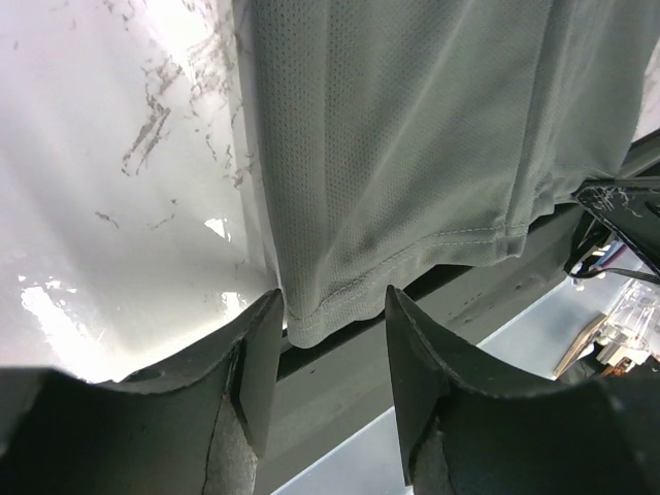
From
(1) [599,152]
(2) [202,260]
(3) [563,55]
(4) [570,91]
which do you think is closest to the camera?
(2) [202,260]

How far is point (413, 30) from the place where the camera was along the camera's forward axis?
0.115 metres

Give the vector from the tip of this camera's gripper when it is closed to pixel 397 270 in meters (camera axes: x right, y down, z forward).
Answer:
(0.029, -0.009, 0.027)

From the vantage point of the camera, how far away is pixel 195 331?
14.2 centimetres

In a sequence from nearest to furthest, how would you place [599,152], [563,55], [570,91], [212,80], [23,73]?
1. [23,73]
2. [212,80]
3. [563,55]
4. [570,91]
5. [599,152]

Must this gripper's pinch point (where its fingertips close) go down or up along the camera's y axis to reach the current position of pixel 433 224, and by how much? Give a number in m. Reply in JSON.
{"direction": "up", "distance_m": 0.029}

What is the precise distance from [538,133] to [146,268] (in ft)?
0.507

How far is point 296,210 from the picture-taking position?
0.125 metres

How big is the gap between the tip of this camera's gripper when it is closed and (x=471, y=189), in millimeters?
75

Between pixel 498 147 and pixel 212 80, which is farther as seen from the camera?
pixel 498 147

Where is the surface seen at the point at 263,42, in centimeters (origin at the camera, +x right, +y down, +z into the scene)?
(-1.7, -4.9, 9.5)

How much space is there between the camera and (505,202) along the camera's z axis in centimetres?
18.2

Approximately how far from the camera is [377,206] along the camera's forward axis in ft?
0.491

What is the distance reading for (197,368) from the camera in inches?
3.13

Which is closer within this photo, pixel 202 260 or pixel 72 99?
pixel 72 99

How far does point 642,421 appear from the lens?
31 millimetres

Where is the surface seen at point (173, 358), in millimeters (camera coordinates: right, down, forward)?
(-35, 23, 87)

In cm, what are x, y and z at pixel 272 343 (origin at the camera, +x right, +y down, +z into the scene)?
(-1.9, 2.9, 12.5)

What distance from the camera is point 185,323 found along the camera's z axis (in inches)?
5.38

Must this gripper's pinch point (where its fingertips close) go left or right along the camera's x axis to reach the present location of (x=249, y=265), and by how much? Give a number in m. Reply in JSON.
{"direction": "left", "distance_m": 0.028}

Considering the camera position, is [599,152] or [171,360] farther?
[599,152]

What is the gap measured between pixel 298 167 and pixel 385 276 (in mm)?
74

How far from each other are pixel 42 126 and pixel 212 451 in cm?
7.2

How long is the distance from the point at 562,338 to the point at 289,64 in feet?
2.173

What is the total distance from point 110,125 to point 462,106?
0.116 metres

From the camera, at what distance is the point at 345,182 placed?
0.132 metres

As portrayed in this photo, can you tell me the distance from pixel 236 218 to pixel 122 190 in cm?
3.4
